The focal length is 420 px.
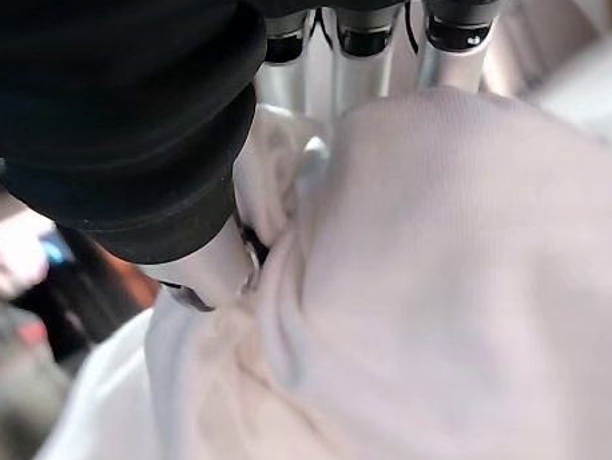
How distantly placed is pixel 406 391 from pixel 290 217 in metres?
0.054

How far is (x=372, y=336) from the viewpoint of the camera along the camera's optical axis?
0.105 meters

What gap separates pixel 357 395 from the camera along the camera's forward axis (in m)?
0.102

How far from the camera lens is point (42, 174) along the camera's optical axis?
0.238 ft

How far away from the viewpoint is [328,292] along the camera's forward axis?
0.106 m

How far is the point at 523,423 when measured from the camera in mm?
102

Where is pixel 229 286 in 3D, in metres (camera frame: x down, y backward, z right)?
(0.016, -0.114, -0.021)

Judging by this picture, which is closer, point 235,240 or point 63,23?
point 63,23

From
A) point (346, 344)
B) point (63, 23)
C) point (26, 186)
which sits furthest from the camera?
point (346, 344)

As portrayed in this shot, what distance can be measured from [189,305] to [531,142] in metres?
0.104

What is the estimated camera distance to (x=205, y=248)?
105 mm

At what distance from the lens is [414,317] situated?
0.106m

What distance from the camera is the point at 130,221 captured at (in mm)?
79

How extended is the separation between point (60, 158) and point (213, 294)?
2.36 inches

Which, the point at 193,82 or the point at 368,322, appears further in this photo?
the point at 368,322

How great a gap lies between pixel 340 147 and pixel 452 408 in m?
0.073

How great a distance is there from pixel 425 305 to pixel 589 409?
0.175 feet

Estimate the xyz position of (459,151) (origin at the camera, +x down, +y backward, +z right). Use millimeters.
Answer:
(-20, -114, 40)

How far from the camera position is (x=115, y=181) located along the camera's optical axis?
0.074m

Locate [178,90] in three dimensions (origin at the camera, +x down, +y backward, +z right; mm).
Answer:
(-20, -61, -18)

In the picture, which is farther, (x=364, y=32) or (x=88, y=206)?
(x=364, y=32)

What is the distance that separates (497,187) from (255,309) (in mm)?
71

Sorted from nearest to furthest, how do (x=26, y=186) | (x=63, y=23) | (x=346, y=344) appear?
1. (x=63, y=23)
2. (x=26, y=186)
3. (x=346, y=344)
